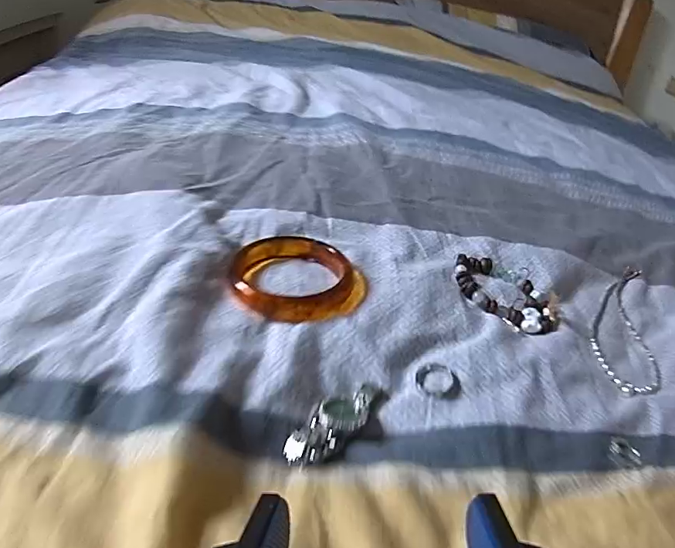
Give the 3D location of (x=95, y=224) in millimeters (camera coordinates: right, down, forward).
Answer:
(-171, -42, 307)

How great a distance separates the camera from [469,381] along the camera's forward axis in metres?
0.235

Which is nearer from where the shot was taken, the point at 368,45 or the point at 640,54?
the point at 368,45

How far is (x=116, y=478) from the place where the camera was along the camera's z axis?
0.163 meters

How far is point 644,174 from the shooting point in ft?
2.163

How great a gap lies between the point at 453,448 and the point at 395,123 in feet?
1.521

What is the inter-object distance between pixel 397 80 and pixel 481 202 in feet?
1.620

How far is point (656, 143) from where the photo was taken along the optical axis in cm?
96.1

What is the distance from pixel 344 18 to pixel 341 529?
138.5 centimetres

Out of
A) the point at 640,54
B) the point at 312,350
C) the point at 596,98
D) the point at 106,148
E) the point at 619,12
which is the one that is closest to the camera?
the point at 312,350

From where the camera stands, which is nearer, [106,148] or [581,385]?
[581,385]

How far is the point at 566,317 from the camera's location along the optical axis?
0.299 metres

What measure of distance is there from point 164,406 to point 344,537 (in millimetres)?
94

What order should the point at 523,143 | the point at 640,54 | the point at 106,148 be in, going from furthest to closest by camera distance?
1. the point at 640,54
2. the point at 523,143
3. the point at 106,148

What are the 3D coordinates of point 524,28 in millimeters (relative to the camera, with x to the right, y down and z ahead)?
(630, -928, 1459)

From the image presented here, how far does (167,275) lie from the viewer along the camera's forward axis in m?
0.263

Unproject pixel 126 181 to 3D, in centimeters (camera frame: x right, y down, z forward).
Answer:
(-17.3, -8.3, 36.2)

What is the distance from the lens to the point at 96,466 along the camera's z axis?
166mm

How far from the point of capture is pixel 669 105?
5.465 ft

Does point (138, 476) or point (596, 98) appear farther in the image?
point (596, 98)

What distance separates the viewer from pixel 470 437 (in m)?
0.207

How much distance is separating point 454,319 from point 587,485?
0.123 metres

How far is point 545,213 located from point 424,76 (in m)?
0.580
